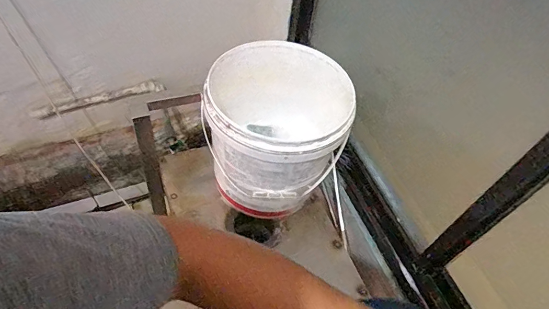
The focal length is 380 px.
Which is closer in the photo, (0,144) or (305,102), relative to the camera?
(305,102)

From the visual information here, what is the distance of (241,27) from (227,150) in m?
0.70

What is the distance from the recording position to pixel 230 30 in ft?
4.25

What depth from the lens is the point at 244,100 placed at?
0.94m

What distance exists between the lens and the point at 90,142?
1321mm

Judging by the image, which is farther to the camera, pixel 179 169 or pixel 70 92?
pixel 70 92

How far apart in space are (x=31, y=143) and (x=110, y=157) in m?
0.26

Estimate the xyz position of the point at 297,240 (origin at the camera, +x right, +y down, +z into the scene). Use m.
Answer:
(0.057, 0.212, 0.936)

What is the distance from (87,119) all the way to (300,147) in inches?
34.46

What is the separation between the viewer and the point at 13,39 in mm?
978

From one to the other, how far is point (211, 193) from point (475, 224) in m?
0.58

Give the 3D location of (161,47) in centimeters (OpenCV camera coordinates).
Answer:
(-36.0, -33.9, 121.4)

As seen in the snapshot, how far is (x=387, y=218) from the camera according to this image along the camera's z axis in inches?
35.06

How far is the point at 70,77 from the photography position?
3.671 ft

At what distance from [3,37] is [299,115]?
2.570 ft

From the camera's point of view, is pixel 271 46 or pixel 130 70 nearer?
pixel 271 46

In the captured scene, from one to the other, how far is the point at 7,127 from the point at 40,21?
385 mm

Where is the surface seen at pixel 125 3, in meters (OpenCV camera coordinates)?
(-0.425, -0.432, 1.090)

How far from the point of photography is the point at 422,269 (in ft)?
2.67

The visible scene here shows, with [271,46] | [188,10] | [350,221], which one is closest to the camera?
[271,46]

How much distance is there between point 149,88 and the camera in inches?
50.06

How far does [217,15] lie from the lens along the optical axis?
1245 mm

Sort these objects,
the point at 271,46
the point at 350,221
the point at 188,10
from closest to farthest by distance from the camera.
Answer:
1. the point at 271,46
2. the point at 350,221
3. the point at 188,10
